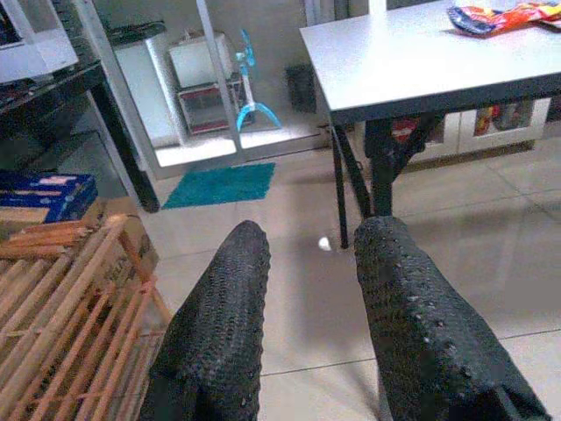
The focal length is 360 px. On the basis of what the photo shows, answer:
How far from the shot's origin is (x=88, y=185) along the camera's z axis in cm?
101.5

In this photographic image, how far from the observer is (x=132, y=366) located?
941mm

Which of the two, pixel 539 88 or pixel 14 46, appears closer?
pixel 539 88

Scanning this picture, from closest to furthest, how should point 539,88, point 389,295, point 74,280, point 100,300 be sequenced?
point 389,295
point 539,88
point 74,280
point 100,300

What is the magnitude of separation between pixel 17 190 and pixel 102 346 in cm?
47.0

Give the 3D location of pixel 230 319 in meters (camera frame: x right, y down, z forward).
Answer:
(-0.009, 0.020, 0.062)

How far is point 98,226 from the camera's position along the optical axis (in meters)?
0.743

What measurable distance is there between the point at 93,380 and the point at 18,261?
0.898 ft

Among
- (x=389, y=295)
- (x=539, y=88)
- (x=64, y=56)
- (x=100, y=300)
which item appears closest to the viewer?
(x=389, y=295)

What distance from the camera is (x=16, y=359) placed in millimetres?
492

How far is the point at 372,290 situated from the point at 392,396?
0.021 metres

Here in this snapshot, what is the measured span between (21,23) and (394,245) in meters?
1.263

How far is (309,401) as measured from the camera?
83.7 cm

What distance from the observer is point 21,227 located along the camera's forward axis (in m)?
0.850

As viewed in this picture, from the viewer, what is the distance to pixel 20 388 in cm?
46.0

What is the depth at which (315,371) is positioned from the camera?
89.7cm

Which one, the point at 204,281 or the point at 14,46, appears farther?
the point at 14,46

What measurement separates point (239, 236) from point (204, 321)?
3.2cm

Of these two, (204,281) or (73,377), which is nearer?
(204,281)

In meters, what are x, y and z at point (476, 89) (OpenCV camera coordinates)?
(0.199, -0.122, 0.362)

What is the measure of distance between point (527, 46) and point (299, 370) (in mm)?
817

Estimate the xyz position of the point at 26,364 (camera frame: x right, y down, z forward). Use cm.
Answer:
(-34.6, 21.1, 47.6)

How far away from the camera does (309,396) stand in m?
0.846
